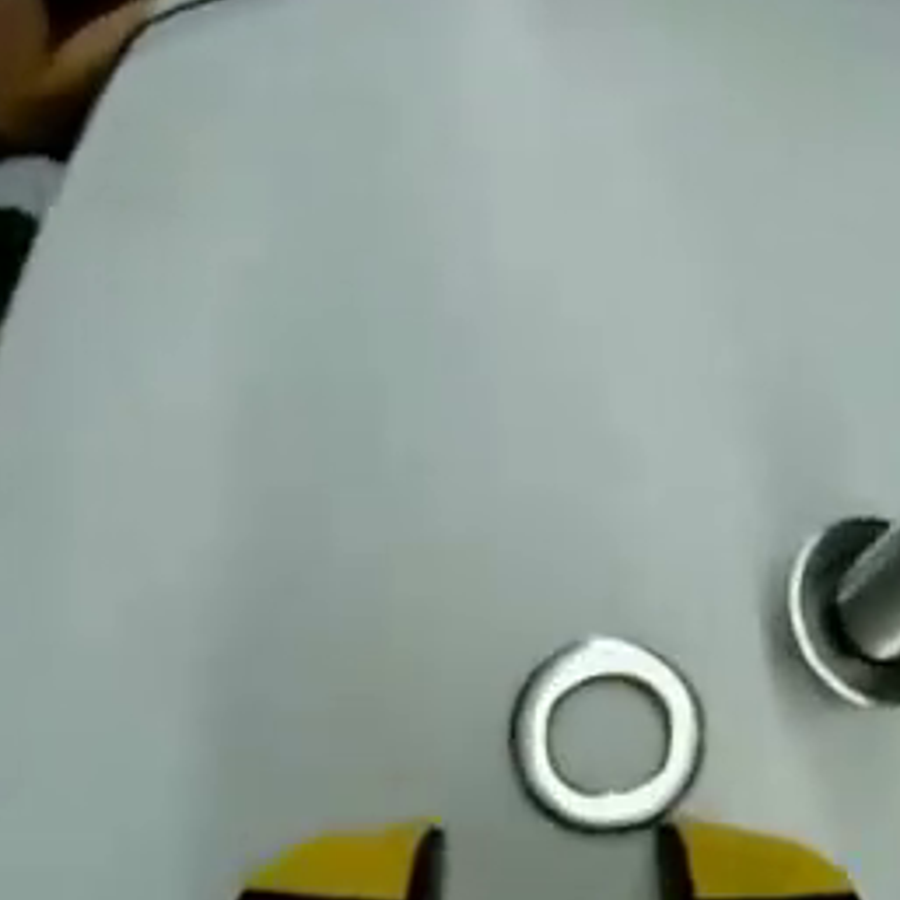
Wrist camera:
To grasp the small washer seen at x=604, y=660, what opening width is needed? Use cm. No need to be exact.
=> 4 centimetres.
